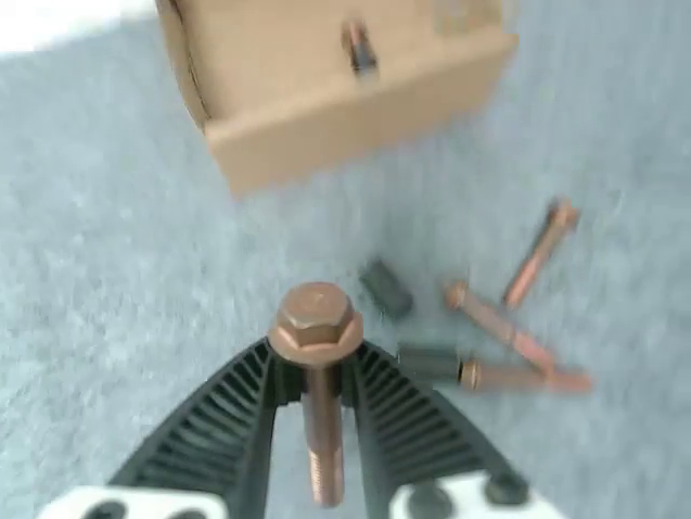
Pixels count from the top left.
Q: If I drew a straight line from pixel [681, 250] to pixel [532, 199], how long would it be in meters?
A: 0.095 m
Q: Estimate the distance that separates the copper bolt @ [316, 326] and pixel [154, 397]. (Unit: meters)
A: 0.211 m
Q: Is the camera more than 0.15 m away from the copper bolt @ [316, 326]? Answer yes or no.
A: no
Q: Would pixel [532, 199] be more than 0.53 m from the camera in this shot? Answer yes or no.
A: no
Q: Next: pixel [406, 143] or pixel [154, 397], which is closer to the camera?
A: pixel [154, 397]
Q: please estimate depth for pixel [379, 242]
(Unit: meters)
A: 0.315 m
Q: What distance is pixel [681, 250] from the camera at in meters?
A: 0.308 m
